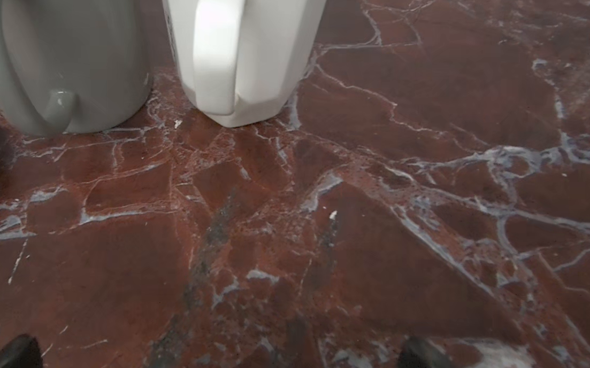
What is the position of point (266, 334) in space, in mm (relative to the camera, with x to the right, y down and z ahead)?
(-14, 59, 161)

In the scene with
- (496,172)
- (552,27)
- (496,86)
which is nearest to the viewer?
(496,172)

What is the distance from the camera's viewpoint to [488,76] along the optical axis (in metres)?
0.277

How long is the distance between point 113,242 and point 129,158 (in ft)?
0.159

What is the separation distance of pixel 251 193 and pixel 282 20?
8.5 cm

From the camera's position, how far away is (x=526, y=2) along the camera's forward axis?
13.32 inches

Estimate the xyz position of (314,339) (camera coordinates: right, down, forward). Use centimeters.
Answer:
(0.6, 6.1, 16.4)

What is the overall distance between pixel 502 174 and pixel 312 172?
0.105 meters

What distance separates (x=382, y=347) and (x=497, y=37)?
244mm

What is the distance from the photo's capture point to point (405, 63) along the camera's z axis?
27.2 cm

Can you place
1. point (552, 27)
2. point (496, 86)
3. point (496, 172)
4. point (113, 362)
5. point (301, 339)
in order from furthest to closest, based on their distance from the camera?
point (552, 27) > point (496, 86) > point (496, 172) > point (301, 339) > point (113, 362)

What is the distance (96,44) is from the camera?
153 millimetres

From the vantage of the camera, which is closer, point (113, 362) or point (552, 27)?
point (113, 362)

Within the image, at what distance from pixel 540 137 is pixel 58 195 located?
281 millimetres

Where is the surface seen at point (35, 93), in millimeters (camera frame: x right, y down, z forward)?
(-136, -44, 163)

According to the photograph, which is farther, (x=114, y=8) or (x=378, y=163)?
(x=378, y=163)

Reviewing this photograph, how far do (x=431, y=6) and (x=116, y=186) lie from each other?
0.282m

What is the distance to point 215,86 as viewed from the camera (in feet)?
0.400

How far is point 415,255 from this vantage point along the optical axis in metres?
0.195

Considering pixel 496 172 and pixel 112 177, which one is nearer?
pixel 112 177

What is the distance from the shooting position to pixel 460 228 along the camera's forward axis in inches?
8.17

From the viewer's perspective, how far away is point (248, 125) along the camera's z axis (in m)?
0.219

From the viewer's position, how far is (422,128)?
0.792 feet
